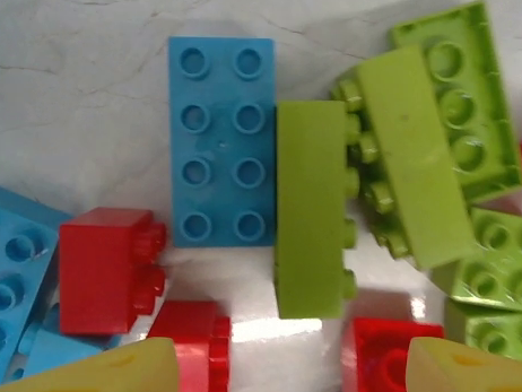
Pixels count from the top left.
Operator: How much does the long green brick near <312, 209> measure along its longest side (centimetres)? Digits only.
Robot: 6.3
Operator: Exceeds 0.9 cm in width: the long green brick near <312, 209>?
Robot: yes
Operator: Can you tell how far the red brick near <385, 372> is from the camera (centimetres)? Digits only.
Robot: 14.2
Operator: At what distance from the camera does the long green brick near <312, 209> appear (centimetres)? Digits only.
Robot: 12.6
